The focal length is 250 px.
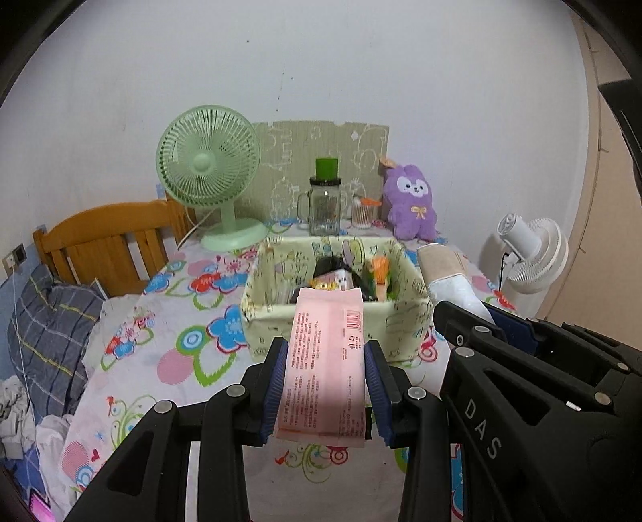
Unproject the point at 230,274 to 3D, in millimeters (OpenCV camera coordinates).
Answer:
(-177, -13, 445)

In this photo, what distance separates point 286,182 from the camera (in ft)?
2.076

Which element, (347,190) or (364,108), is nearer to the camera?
(364,108)

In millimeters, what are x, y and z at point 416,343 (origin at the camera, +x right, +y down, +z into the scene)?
(105, 71, 262)

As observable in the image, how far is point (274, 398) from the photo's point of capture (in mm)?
86

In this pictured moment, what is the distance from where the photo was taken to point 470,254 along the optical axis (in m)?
0.810

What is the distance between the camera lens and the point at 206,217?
2.115 ft

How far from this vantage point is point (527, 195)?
2.251ft

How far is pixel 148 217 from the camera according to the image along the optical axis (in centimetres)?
59.2

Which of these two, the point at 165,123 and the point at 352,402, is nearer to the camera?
the point at 352,402

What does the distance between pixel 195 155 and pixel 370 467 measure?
0.519m

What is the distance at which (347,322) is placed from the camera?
13.0cm

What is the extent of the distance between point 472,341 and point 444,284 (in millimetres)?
60

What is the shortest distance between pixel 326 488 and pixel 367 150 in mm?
704

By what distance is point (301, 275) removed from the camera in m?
0.366

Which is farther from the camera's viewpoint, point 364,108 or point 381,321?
point 364,108

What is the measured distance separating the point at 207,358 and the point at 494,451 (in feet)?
1.029
